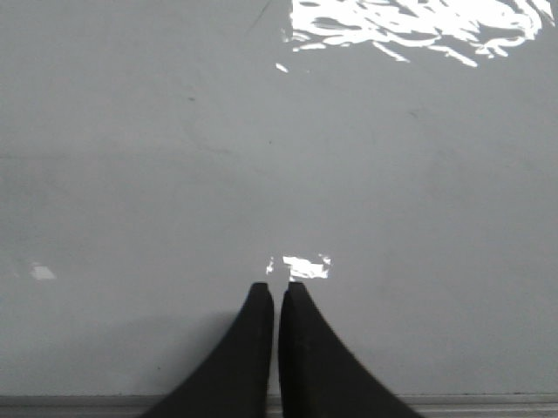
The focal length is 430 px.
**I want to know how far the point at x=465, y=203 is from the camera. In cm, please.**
15.4 cm

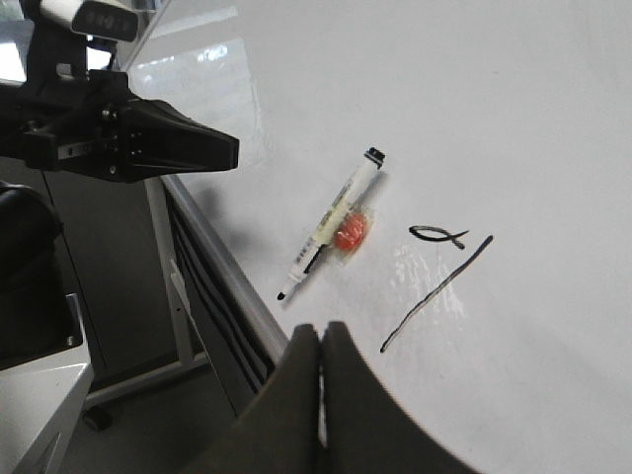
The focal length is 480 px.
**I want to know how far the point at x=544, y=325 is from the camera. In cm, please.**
25.5 cm

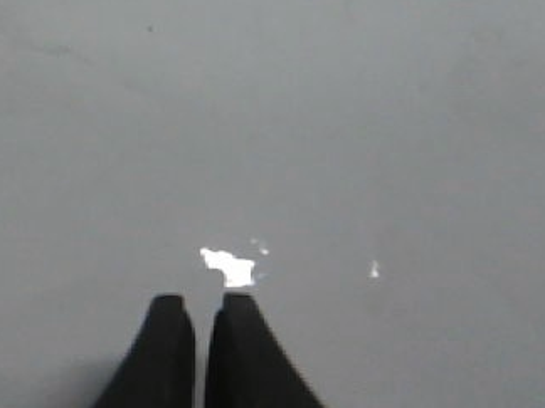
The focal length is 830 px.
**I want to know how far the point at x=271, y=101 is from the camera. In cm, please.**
15.1 cm

